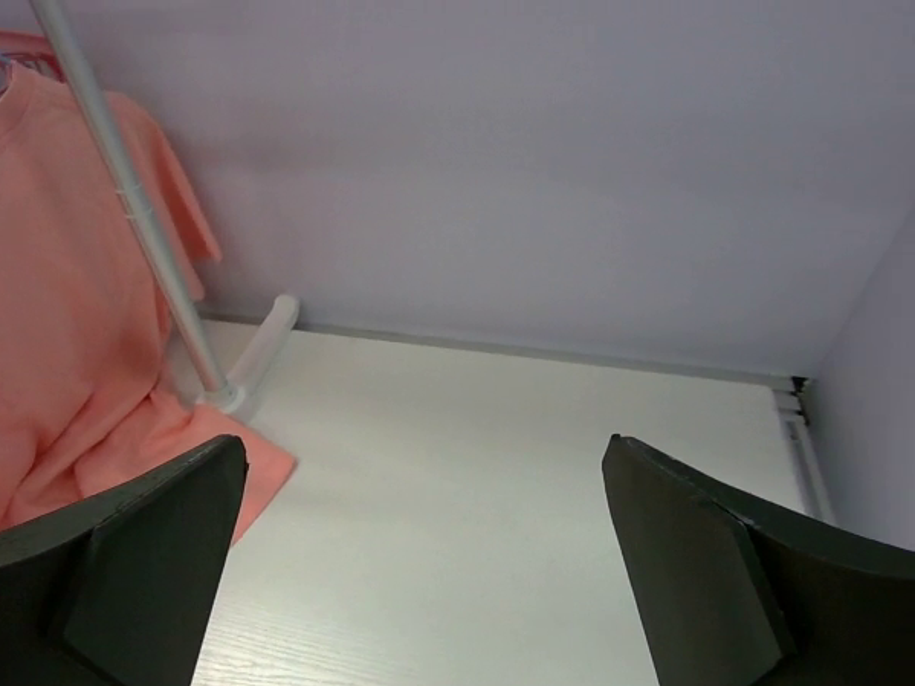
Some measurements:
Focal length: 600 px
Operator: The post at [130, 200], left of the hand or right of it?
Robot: left
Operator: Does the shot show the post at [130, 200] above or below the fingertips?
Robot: above
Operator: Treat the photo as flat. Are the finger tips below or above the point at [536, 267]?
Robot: below
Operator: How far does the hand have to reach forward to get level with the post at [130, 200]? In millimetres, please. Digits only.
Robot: 338
